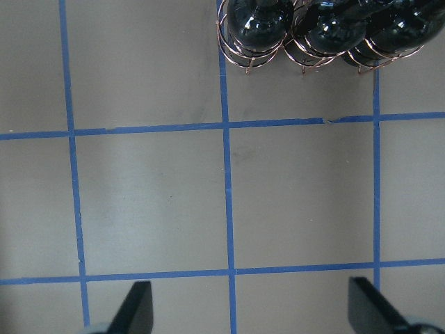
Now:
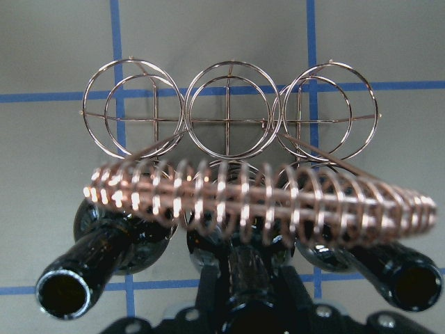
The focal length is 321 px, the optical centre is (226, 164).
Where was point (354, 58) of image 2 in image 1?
out of view
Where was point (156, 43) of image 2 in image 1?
out of view
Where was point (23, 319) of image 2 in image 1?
[140, 154]
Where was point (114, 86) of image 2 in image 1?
out of view
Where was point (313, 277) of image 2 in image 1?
[373, 117]
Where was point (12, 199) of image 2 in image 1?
[133, 55]
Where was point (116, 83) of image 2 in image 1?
out of view
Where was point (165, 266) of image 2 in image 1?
[254, 109]
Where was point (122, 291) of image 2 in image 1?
[220, 129]
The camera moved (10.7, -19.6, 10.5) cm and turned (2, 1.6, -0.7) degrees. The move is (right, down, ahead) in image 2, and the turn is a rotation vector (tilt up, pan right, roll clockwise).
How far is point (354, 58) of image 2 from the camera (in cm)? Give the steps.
Same point in image 1: out of view, so can't triangulate
Depth by eye ≈ 39.3 cm
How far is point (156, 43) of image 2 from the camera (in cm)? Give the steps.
Same point in image 1: out of view, so can't triangulate
Depth by eye ≈ 38.6 cm
